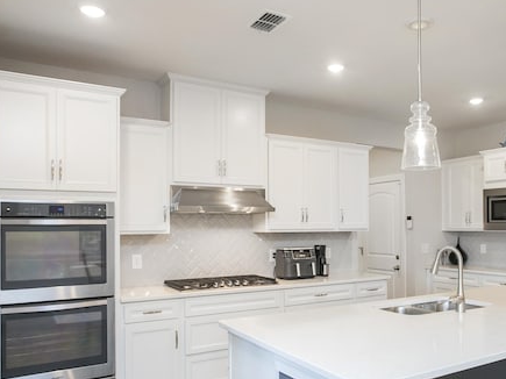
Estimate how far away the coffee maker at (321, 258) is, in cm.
480.5
